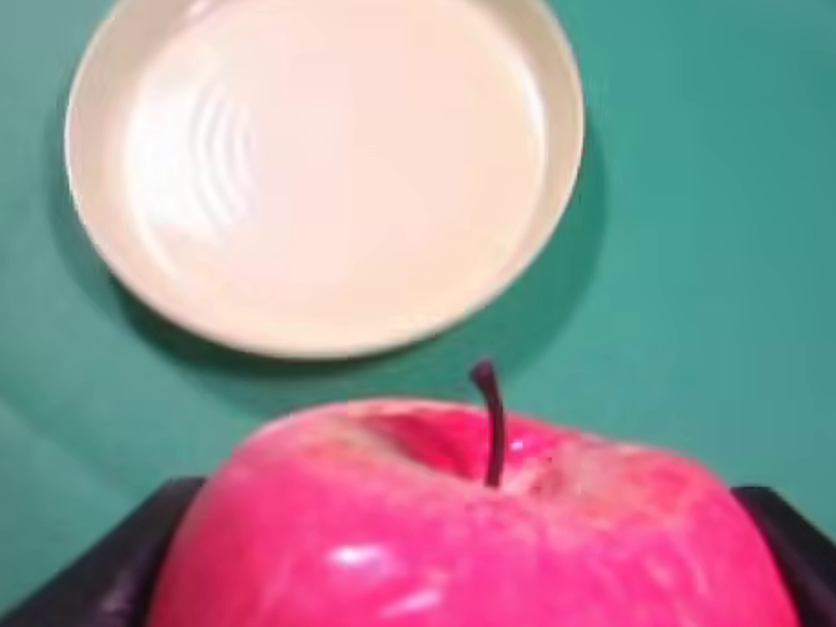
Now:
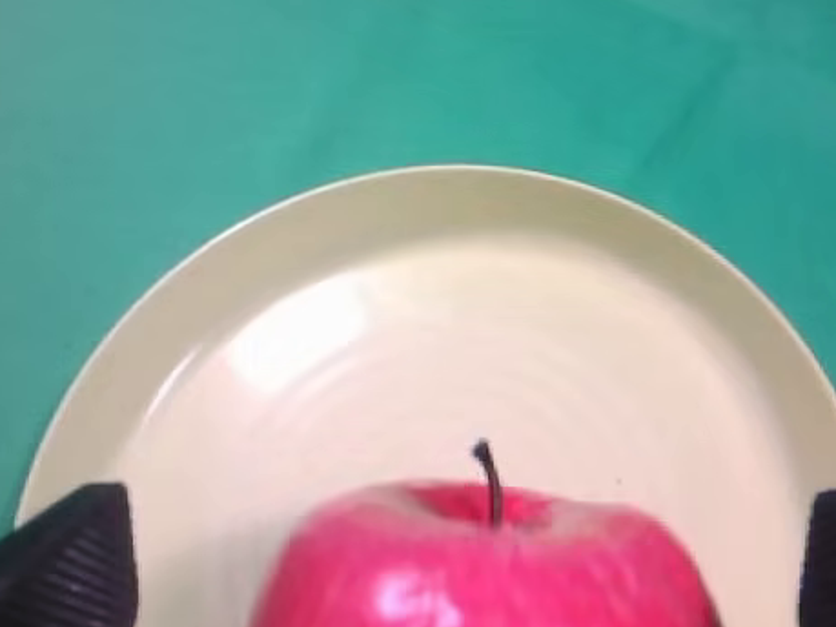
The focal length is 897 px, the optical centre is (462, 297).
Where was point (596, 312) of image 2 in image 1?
[440, 22]
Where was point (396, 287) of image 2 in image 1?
[310, 2]
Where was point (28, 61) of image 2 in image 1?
out of view
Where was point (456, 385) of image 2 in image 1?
[350, 61]
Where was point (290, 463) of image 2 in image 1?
[243, 102]
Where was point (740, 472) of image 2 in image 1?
[519, 110]
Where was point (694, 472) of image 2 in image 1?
[493, 110]
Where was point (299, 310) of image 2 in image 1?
[246, 13]
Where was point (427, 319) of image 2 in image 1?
[331, 23]
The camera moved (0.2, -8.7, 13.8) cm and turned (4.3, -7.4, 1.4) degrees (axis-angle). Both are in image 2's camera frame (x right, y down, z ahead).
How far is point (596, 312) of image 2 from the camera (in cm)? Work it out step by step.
In image 1: (440, 22)
Lens distortion: small
Without the rotation = (440, 22) rotated by (-4.3, 7.4, -1.4) degrees = (550, 92)
Disparity in y = 92 - 312 = -220 px
Pixels from centre = 92 - 297 = -205 px
Depth = (focal length * move down - pixels from centre * move ahead) / disparity = (897 * (-8.7) - (-205) * 13.8) / (-220) = (-7803.9 - (-2829)) / (-220) = -4974.9 / (-220) = 22.6 cm
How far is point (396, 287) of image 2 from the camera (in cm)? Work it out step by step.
In image 1: (310, 2)
Lens distortion: small
Without the rotation = (310, 2) rotated by (-4.3, 7.4, -1.4) degrees = (423, 81)
Disparity in y = 81 - 287 = -206 px
Pixels from centre = 81 - 297 = -216 px
Depth = (focal length * move down - pixels from centre * move ahead) / disparity = (897 * (-8.7) - (-216) * 13.8) / (-206) = (-7803.9 - (-2980.8)) / (-206) = -4823.1 / (-206) = 23.4 cm
